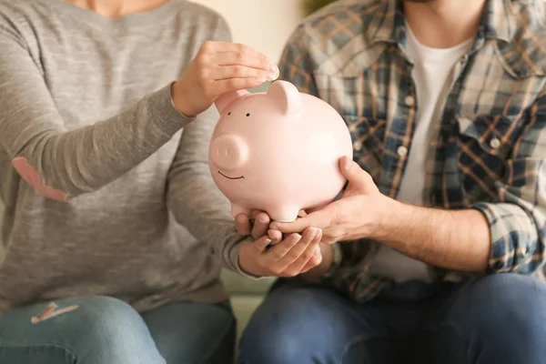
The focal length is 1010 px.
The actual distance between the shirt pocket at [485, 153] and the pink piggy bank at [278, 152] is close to 0.48 meters.
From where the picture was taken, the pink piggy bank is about 1.38 meters away.
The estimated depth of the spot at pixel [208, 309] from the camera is 1.75 meters.
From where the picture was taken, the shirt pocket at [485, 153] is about 1.71 meters away.
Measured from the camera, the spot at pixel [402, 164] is 1.73 meters away.
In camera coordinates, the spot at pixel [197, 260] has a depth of 1.83 meters.
